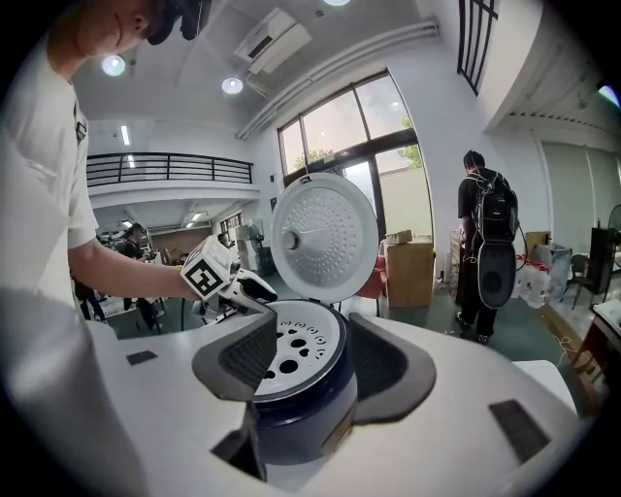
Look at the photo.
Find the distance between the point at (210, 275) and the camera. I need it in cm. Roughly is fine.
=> 21 cm, roughly.
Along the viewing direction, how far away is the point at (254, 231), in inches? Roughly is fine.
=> I'd estimate 156 in.
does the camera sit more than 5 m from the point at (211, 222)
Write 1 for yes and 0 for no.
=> 1
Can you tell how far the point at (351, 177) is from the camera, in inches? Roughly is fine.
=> 119 in, roughly.
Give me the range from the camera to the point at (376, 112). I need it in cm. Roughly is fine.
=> The point at (376, 112) sits about 232 cm away.
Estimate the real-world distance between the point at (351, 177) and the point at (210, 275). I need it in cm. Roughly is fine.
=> roughly 335 cm
